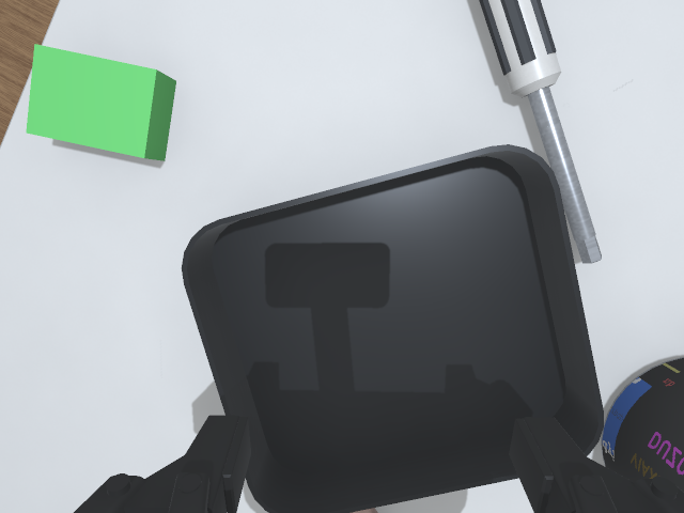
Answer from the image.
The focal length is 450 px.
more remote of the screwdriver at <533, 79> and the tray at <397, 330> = the tray
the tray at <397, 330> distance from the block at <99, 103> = 147 mm
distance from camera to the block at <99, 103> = 170 mm
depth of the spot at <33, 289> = 201 mm
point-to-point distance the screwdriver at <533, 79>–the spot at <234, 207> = 125 mm
